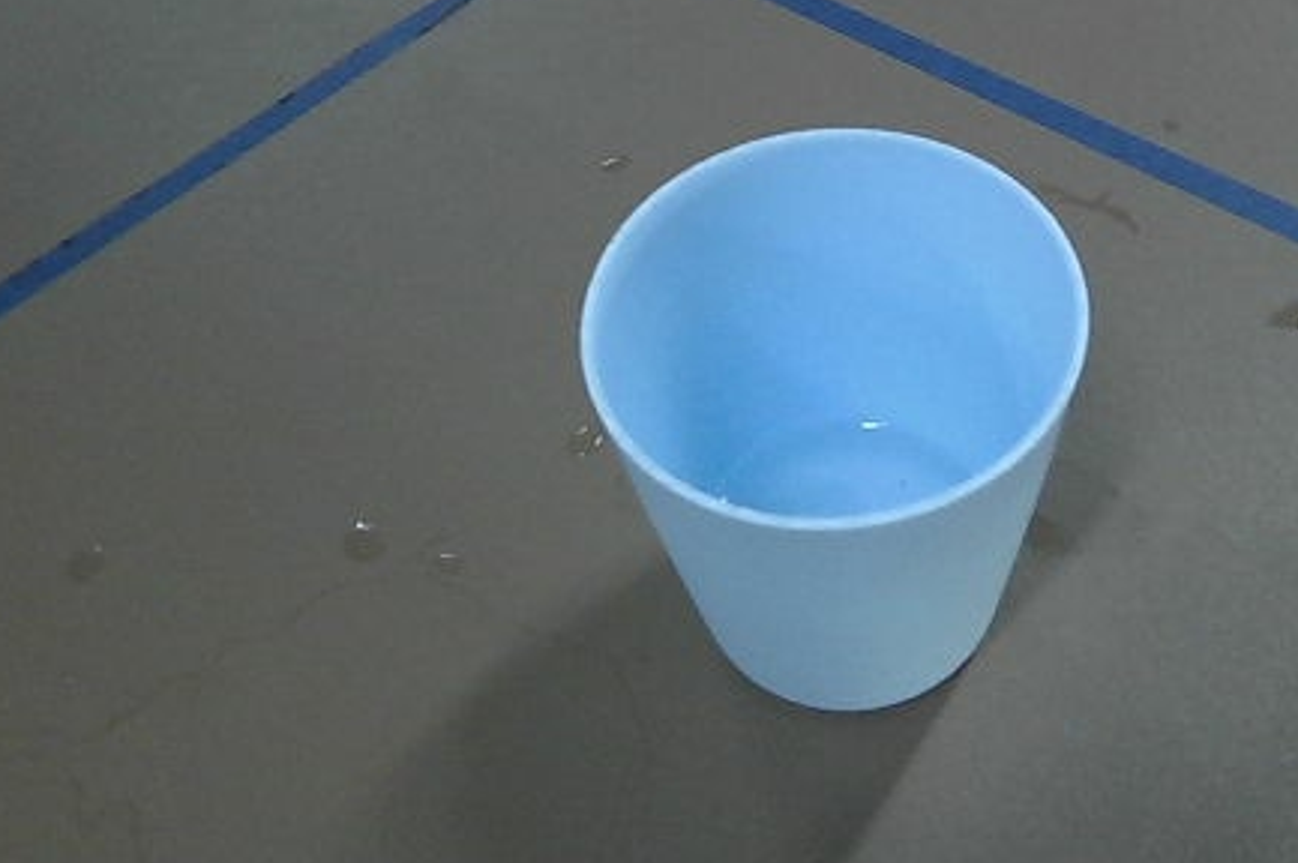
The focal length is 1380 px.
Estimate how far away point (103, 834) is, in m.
0.244
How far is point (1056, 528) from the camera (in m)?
0.272
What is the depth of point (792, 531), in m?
0.181
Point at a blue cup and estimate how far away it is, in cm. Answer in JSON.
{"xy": [834, 337], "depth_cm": 25.6}
